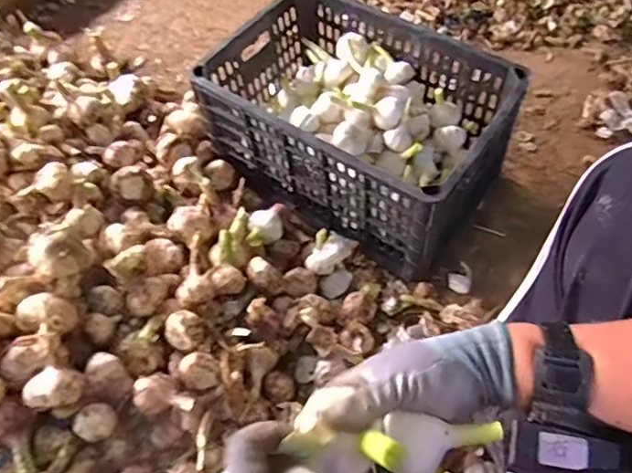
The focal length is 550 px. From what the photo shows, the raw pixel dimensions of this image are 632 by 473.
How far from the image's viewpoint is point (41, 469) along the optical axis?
0.643 metres

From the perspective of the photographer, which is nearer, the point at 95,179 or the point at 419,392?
the point at 419,392

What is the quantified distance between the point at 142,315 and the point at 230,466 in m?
0.444

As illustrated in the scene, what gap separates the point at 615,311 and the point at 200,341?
0.482 m

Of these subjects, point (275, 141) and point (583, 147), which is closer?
point (275, 141)

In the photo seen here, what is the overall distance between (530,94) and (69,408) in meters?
0.996

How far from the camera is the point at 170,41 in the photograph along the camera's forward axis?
1294 millimetres

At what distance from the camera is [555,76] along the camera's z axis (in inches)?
44.76

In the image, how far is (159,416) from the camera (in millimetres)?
679

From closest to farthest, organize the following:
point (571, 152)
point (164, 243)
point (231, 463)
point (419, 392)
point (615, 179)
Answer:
point (231, 463) → point (419, 392) → point (615, 179) → point (164, 243) → point (571, 152)

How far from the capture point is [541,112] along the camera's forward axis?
3.573ft

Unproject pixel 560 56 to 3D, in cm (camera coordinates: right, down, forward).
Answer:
(53.6, -39.7, 117.5)

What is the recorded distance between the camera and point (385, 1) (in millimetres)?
1296

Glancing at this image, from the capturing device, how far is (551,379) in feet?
1.204

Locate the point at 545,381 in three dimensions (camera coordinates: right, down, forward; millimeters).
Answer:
(157, 99, 368)

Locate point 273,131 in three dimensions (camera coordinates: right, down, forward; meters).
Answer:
(-0.064, -0.158, 0.820)

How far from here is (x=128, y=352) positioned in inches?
27.35

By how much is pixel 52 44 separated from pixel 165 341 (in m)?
0.831

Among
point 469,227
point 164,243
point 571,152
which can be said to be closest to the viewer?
point 164,243

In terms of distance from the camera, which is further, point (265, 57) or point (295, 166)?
point (265, 57)

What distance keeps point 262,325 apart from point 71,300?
0.247m

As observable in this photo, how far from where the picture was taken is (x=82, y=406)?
654 mm

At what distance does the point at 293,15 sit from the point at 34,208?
1.779 ft
